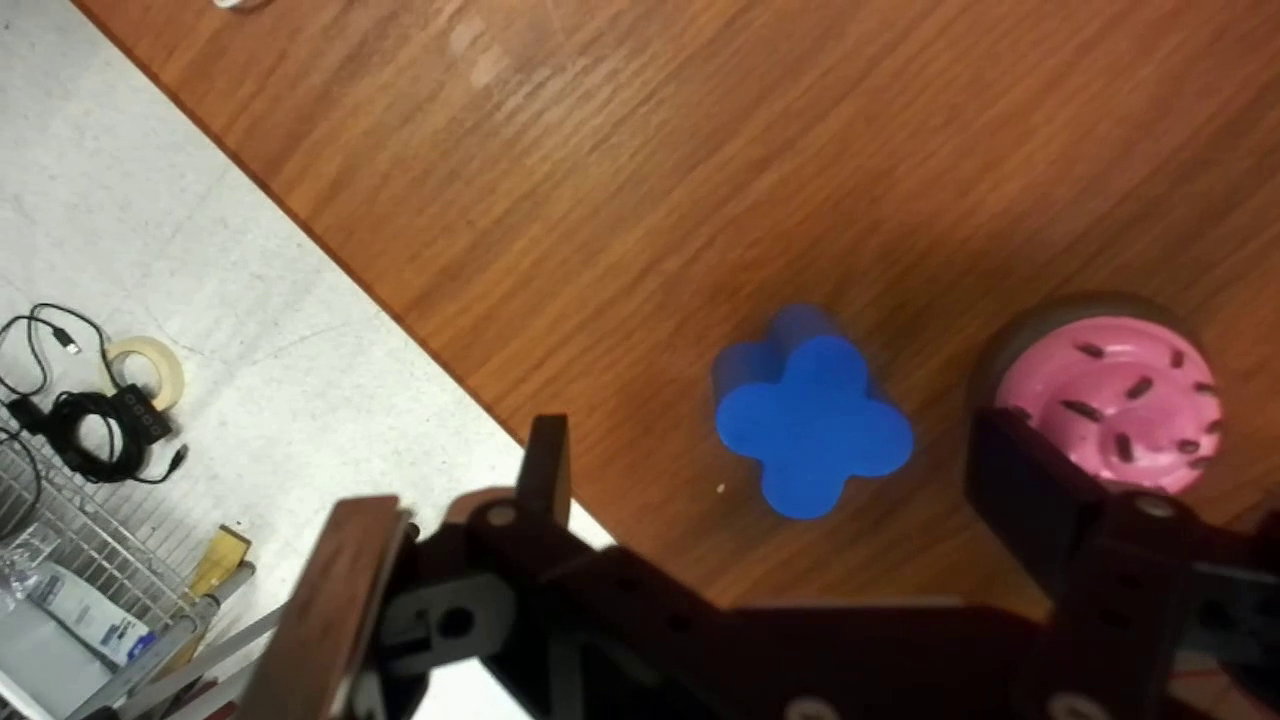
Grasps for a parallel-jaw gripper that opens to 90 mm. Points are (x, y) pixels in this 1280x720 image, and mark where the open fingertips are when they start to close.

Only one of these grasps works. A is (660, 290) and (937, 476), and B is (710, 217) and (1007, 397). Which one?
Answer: A

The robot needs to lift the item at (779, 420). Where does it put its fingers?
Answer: [[707, 448], [896, 324]]

